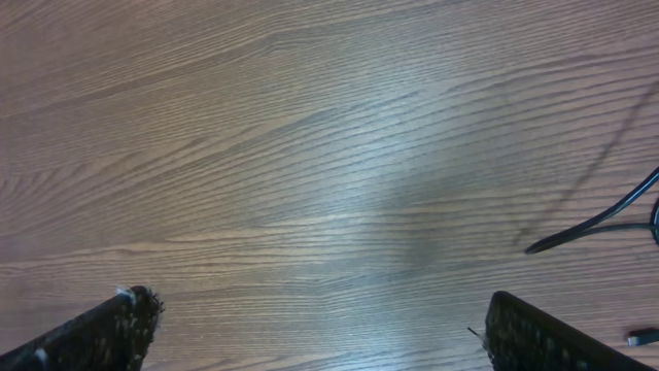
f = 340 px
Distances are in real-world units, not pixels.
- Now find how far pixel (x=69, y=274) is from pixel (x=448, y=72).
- approx. 56.8 cm
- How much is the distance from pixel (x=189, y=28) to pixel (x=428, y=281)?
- approx. 41.7 cm
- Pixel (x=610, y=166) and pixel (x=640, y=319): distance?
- approx. 15.3 cm
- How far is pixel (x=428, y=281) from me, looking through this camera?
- approx. 36.6 cm
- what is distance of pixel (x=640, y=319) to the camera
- approx. 32.4 cm
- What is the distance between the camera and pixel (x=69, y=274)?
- approx. 47.3 cm
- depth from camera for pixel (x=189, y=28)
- approx. 41.5 cm
